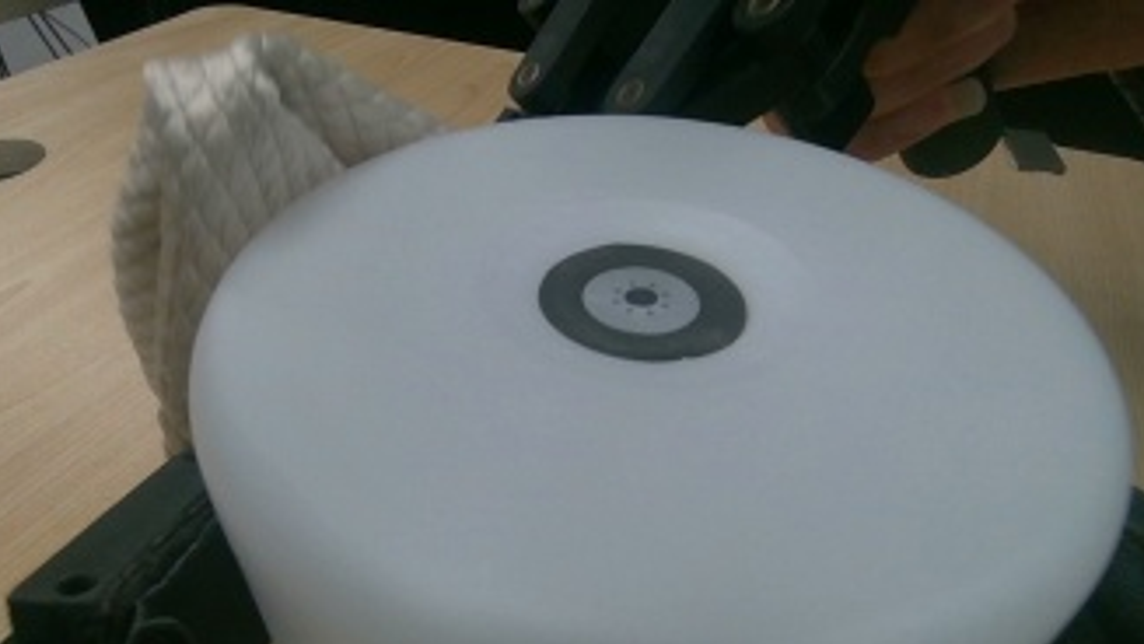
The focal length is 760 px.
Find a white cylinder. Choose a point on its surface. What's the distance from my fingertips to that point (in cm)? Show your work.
Where the fingertips would meet: pixel (593, 470), depth ≈ 11.4 cm
White cylinder: pixel (659, 414), depth ≈ 5.4 cm
Forward = object depth - fingertip depth = 5.4 - 11.4 = -6.0 cm
Right of the fingertips ≈ 0.0 cm
Down from the fingertips ≈ -0.8 cm
Straight-line distance = √(forward² + right² + down²) = √((-6.0)² + 0.0² + (-0.8)²) = 6.1 cm
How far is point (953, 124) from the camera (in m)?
0.18
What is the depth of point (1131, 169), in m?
0.37
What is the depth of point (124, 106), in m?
0.40
